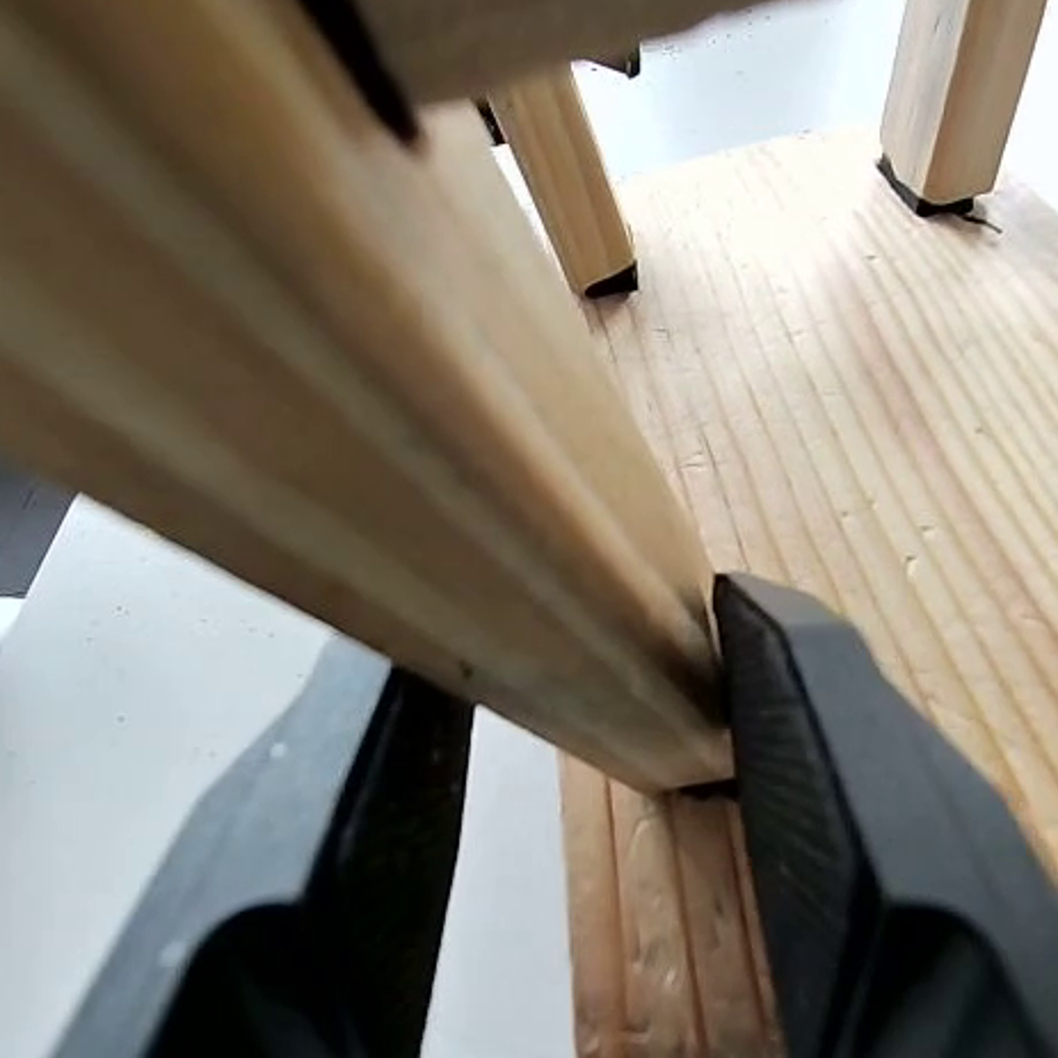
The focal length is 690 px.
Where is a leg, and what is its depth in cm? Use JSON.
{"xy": [974, 12], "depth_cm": 16.2}
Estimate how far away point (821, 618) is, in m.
0.077
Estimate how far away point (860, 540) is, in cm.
13.1
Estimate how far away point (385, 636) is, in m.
0.060
